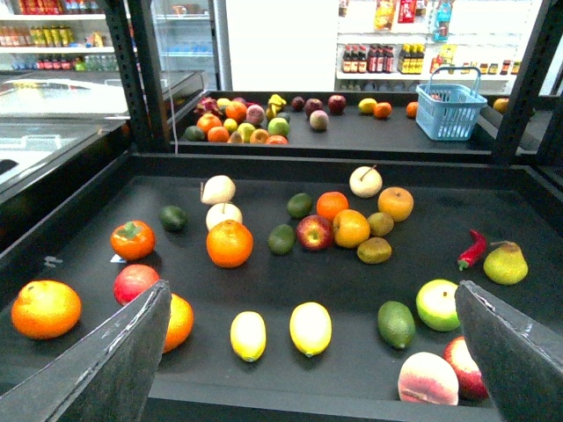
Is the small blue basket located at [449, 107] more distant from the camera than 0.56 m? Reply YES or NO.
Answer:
YES.
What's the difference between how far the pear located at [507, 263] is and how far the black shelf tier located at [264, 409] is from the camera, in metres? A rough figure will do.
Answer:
0.25
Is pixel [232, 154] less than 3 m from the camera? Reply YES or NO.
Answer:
YES.
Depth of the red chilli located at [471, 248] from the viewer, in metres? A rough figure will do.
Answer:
0.76
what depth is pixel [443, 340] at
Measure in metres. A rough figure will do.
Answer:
0.58
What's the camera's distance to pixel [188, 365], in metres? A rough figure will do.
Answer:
0.55
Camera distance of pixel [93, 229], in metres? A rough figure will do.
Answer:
0.87
